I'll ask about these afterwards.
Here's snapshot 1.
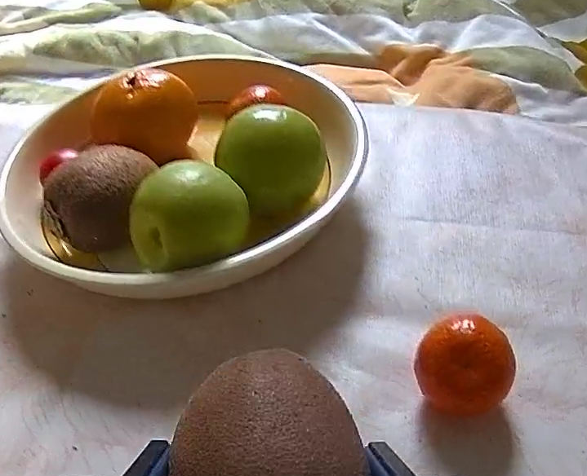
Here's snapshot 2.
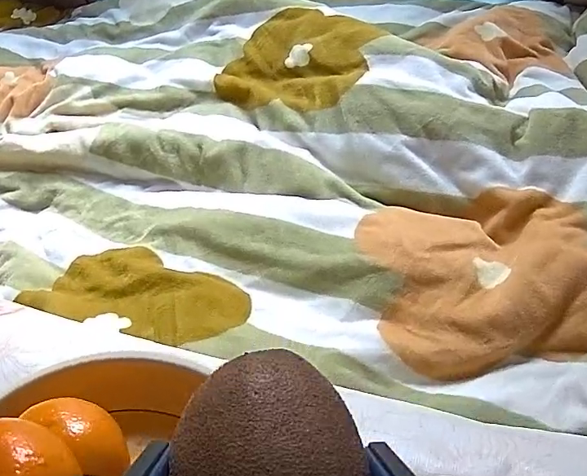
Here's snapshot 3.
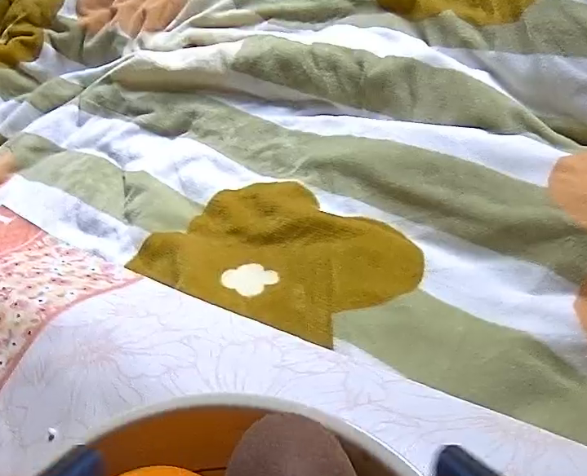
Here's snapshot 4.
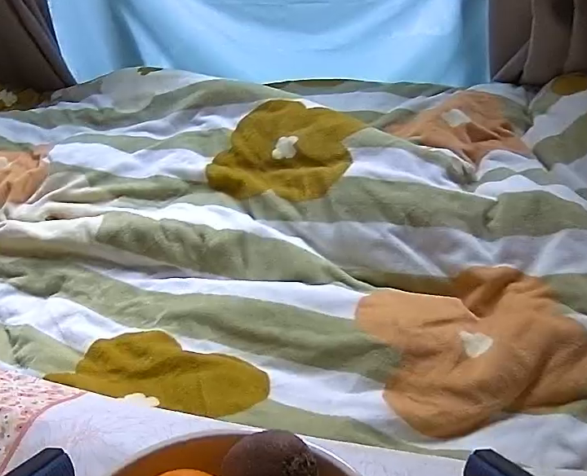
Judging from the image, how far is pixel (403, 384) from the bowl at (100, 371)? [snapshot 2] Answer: 11.9 inches.
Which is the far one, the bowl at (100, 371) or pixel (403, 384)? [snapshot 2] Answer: Pixel (403, 384).
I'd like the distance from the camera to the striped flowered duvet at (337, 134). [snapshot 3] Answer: 25.1 inches.
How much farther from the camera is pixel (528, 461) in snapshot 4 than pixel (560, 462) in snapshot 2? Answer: 11.5 inches.
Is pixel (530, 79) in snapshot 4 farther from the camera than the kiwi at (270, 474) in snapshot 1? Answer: Yep.
